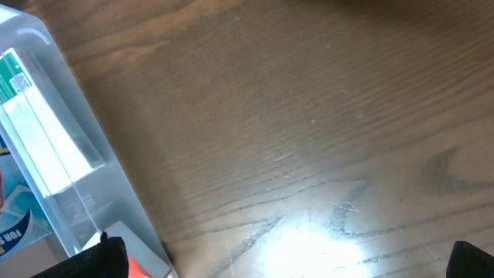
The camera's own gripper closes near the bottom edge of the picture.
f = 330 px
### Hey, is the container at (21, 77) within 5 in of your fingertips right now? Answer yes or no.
No

